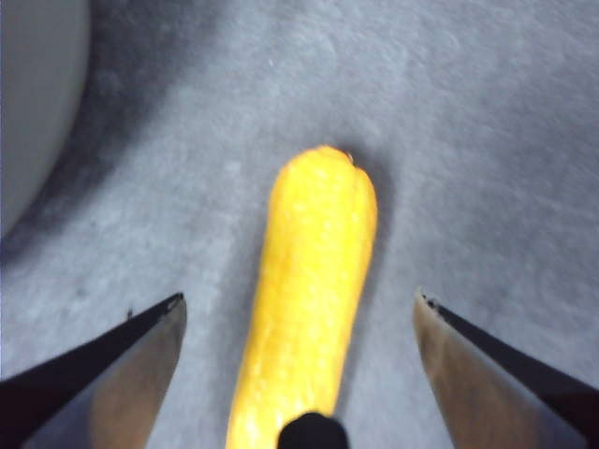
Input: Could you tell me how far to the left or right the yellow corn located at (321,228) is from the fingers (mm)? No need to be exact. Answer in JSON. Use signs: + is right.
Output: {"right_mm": 4}
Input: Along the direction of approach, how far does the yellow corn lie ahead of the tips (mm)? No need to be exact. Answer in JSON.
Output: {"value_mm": 32}
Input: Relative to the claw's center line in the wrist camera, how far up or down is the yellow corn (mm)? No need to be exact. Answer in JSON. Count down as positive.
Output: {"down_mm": -17}
